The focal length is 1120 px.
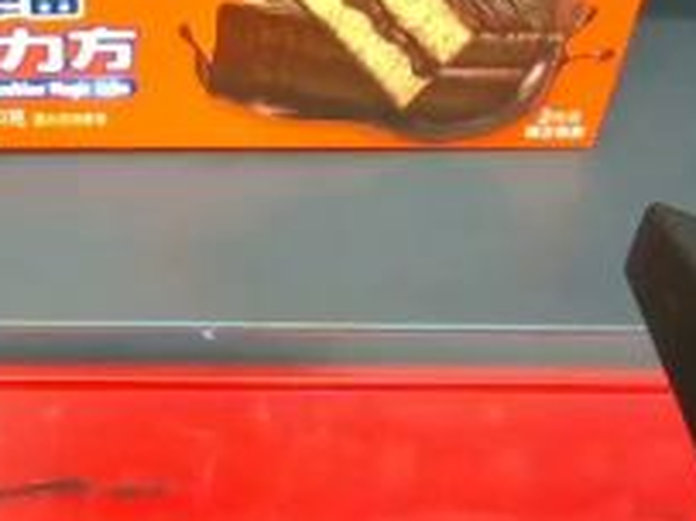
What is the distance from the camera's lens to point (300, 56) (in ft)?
0.875

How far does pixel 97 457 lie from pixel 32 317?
32 mm

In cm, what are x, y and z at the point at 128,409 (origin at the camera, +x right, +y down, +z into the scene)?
(-4.4, 3.0, 22.1)

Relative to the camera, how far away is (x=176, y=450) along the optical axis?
0.745ft

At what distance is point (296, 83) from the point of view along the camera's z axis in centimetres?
27.0

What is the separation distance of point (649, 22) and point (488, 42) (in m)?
0.100

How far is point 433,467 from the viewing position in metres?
0.241

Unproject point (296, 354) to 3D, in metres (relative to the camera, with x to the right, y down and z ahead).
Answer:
(-0.011, 0.019, 0.231)

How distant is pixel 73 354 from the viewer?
0.726ft

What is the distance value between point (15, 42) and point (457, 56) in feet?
0.342

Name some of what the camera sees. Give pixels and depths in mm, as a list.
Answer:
- red edge strip (169, 461): 228 mm

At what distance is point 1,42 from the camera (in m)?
0.249

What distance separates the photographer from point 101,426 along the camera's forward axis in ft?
0.727

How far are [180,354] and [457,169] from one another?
0.092 m

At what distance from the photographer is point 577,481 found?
9.76 inches
